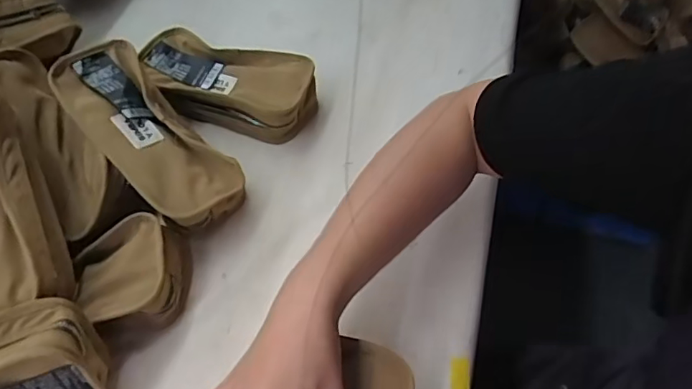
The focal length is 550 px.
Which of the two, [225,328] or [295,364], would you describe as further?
[225,328]

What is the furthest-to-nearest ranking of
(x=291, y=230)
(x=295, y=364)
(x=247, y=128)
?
(x=247, y=128) > (x=291, y=230) > (x=295, y=364)

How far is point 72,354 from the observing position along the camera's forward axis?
0.35 metres

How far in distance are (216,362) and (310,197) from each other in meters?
0.17

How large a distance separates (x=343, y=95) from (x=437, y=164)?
22.9cm

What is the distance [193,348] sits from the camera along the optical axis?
0.42 metres

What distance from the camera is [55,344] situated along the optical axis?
34.0 cm

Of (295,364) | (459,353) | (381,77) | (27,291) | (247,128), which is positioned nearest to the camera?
(295,364)

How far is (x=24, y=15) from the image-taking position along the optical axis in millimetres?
547

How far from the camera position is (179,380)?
40.7 centimetres

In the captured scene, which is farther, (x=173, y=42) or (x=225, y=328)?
(x=173, y=42)

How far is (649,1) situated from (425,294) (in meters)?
0.95

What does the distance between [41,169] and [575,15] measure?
1028 mm

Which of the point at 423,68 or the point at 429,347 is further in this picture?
the point at 423,68

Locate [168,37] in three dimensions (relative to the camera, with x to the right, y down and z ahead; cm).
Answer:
(-19.2, -17.0, 59.4)

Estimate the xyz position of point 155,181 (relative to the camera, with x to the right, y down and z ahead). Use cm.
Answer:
(-15.5, -1.1, 44.5)

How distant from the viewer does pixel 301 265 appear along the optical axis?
37.1cm

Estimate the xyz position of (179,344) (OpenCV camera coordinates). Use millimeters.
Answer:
(-129, 117, 426)

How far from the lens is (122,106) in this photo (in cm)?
46.9

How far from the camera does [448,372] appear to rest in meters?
0.41

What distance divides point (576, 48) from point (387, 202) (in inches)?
35.11

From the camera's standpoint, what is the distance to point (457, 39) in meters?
0.67

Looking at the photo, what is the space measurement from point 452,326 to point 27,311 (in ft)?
1.00
